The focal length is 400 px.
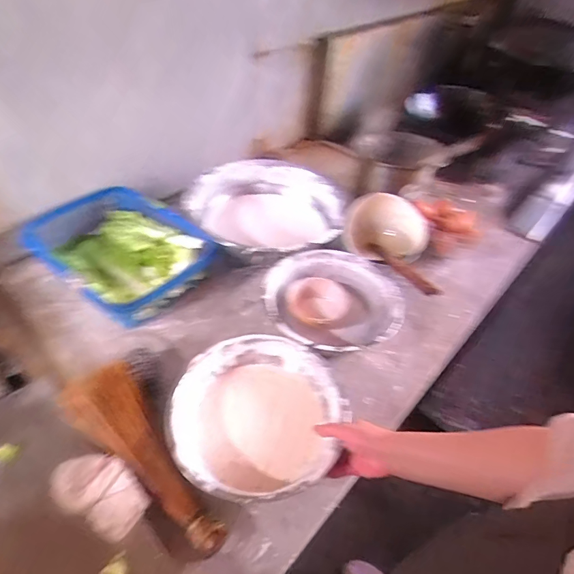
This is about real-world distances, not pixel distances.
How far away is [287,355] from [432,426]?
0.974m

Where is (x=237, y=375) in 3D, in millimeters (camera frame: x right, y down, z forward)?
(-83, 148, 661)

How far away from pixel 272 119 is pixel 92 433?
1008mm

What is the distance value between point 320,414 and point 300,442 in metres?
0.055

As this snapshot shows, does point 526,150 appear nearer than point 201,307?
No

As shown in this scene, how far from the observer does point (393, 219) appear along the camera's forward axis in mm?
878

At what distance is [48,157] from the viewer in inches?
30.15

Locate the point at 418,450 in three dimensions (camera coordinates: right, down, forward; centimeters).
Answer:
(16.4, 20.3, 49.2)

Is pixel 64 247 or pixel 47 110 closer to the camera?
pixel 47 110

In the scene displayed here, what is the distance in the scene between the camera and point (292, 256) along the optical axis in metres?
0.798

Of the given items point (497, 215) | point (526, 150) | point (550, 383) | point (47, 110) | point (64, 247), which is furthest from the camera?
point (550, 383)

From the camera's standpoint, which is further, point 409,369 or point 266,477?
point 409,369

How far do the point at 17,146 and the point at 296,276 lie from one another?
57.5 centimetres

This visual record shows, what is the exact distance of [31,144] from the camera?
2.413 ft

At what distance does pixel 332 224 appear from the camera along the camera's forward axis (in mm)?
890

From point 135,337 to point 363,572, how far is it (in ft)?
3.019

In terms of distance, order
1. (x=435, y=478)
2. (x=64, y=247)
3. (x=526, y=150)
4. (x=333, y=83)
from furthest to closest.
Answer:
(x=526, y=150) → (x=333, y=83) → (x=64, y=247) → (x=435, y=478)

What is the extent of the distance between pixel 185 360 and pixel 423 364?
437mm

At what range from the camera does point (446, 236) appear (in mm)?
889

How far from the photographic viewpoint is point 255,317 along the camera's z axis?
777 millimetres

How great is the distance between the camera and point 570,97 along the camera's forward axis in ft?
4.949

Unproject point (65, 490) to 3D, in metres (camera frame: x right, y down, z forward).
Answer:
(-0.272, 0.250, 0.485)

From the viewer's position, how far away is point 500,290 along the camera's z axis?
0.932 m
